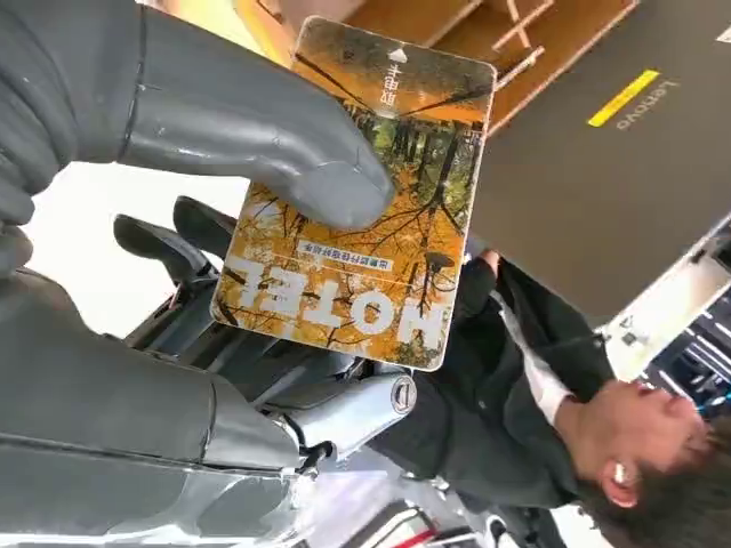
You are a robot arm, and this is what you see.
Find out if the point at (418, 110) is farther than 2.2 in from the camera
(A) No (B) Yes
(B) Yes

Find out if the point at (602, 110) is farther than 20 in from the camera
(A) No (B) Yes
(A) No

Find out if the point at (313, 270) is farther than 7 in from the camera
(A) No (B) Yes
(A) No

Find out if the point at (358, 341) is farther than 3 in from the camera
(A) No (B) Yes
(B) Yes

